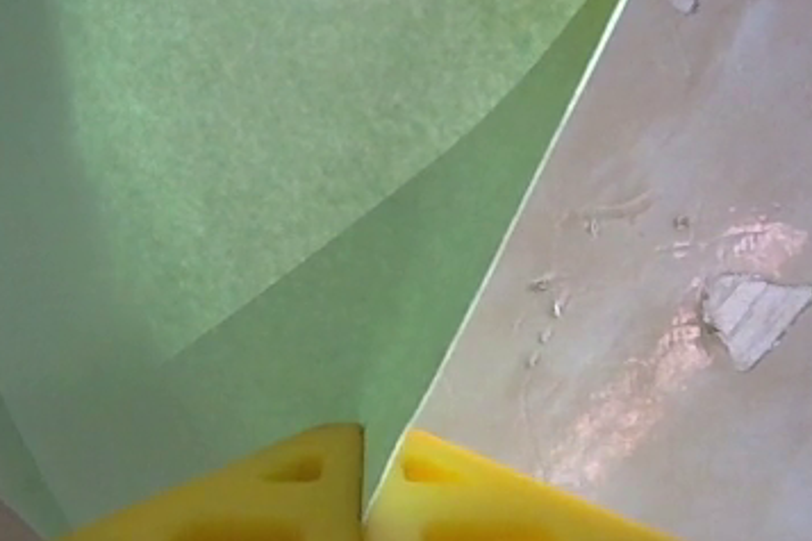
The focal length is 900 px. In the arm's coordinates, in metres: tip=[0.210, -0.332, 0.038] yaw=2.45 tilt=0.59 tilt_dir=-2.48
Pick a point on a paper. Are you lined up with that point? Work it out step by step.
Paper: pixel (199, 139)
Going straight down, the gripper lands at: (336, 433)
Offset right in the picture ~ -0.018 m
Offset up in the picture ~ 0.038 m
Picture right, in the arm's axes = (cos(yaw), sin(yaw)) = (cos(2.45), sin(2.45)) = (-0.770, 0.638)
Picture up, in the arm's axes = (-sin(yaw), cos(yaw)) = (-0.638, -0.770)
Move = offset right * picture right + offset up * picture up = -0.018 * (-0.770, 0.638) + 0.038 * (-0.638, -0.770) = (-0.010, -0.041) m
Goal = tip + move = (0.210, -0.332) + (-0.010, -0.041) = (0.200, -0.373) m
Distance to move = sqrt((-0.010)**2 + (-0.041)**2) = 0.042 m
Lined up (within 0.02 m)? 0.042 >= 0.02, so no
